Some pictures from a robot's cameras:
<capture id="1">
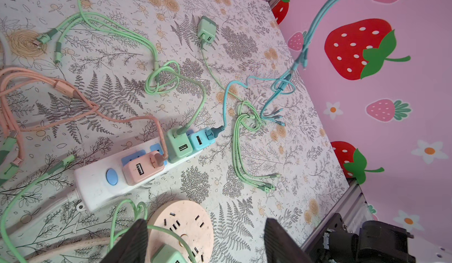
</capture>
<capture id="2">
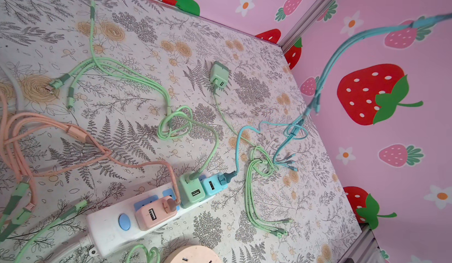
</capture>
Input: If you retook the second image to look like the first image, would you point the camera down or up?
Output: down
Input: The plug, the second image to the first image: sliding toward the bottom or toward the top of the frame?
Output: toward the top
